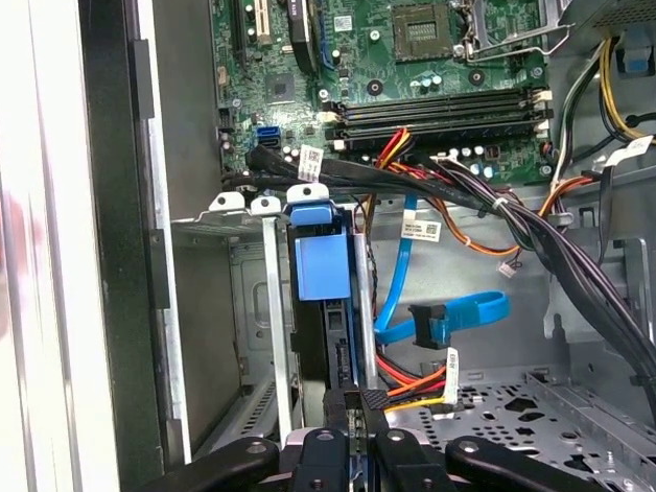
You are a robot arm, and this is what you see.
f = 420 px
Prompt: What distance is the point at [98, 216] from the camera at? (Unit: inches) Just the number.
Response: 6.3

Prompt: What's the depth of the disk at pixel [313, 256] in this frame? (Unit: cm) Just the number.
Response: 17.1

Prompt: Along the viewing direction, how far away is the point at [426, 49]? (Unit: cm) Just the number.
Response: 30.7

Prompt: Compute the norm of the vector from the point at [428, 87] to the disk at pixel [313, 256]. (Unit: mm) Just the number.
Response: 200

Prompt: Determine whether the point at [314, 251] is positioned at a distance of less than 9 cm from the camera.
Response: no

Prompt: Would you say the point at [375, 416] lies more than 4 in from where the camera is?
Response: yes

